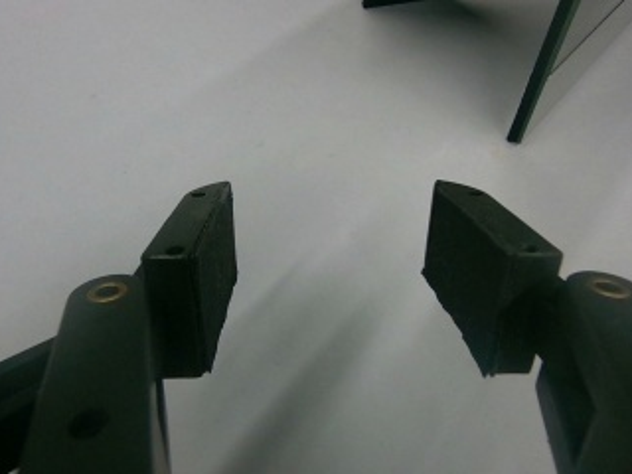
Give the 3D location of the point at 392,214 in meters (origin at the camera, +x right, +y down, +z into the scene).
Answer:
(0.026, -0.008, 0.146)

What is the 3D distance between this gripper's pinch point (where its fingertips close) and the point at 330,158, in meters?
0.052

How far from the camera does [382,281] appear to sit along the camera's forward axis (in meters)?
0.133

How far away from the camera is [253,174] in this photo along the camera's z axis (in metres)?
0.146

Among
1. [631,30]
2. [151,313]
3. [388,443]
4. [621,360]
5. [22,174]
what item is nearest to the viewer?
[621,360]

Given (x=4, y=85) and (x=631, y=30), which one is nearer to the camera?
(x=4, y=85)

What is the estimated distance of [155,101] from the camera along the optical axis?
0.156m

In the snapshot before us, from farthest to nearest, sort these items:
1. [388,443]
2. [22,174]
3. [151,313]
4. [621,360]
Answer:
1. [22,174]
2. [388,443]
3. [151,313]
4. [621,360]

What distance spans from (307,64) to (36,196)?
0.112m

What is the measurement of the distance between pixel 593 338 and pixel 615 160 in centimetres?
15.1

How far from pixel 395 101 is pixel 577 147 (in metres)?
0.076

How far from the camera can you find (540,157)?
0.169 meters

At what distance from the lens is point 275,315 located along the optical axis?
123 millimetres

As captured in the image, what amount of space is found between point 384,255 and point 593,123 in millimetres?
119

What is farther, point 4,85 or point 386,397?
point 4,85

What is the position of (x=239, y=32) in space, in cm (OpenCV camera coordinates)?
(-3.2, -8.7, 18.1)

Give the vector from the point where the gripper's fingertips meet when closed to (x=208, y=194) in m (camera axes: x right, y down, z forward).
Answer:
(-0.027, -0.005, -0.010)

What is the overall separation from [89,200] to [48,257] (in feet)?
0.071

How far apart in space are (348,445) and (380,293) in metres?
0.044

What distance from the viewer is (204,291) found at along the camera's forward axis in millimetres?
78

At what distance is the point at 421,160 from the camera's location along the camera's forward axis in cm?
15.9

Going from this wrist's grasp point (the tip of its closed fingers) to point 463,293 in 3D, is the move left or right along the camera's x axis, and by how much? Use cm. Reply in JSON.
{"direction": "right", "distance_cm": 2.6}

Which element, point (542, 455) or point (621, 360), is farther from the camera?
point (542, 455)

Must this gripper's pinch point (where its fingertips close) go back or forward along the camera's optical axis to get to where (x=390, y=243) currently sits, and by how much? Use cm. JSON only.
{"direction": "forward", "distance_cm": 3.2}

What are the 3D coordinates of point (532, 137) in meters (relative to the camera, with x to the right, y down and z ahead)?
(0.087, -0.040, 0.173)

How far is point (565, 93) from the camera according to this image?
18.9cm

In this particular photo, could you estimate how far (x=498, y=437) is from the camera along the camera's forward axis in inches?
4.51
